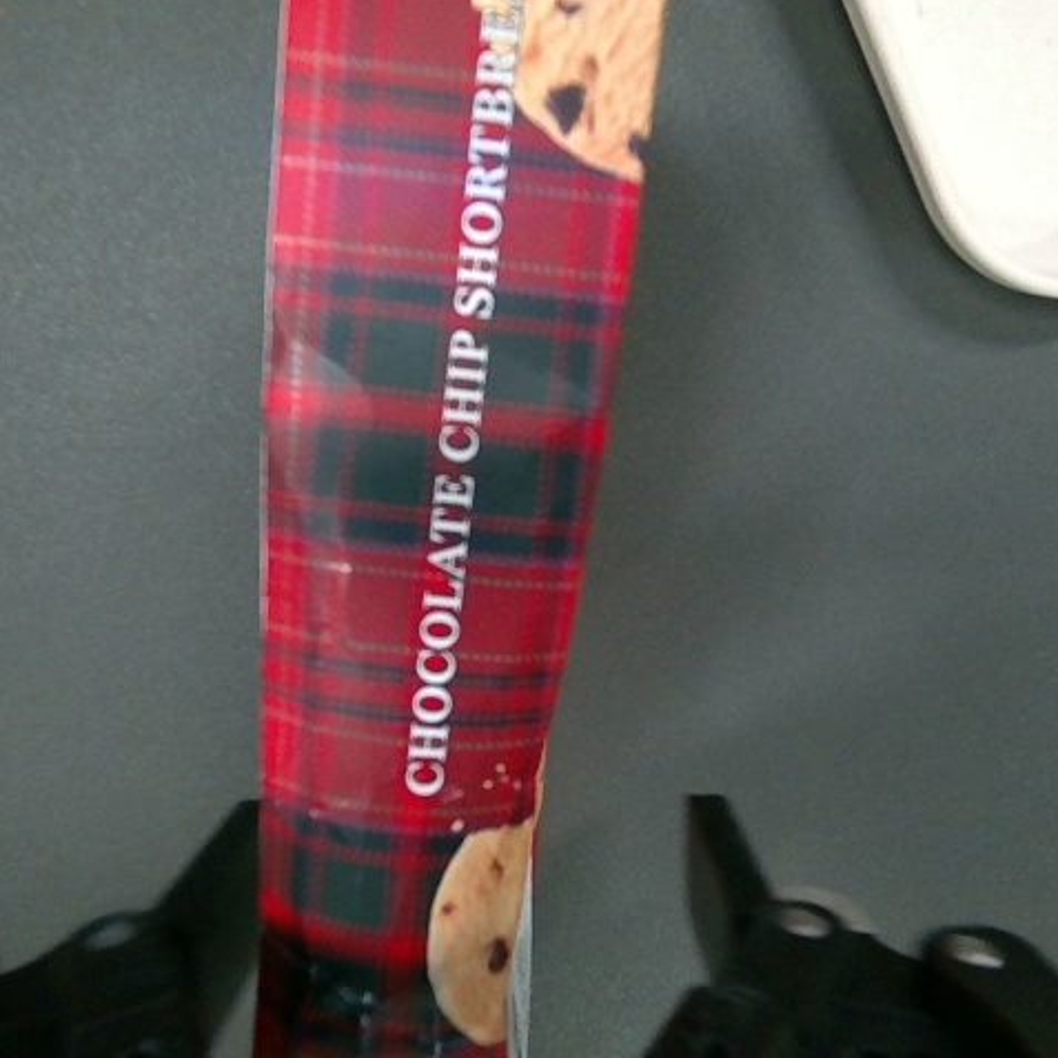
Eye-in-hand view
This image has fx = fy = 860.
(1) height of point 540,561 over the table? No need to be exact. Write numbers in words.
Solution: eight centimetres
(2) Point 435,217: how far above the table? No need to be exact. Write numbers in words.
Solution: eight centimetres
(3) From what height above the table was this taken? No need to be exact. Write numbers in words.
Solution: eighteen centimetres
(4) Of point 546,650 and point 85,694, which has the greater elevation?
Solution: point 546,650
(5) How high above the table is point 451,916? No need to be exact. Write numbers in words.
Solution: eight centimetres
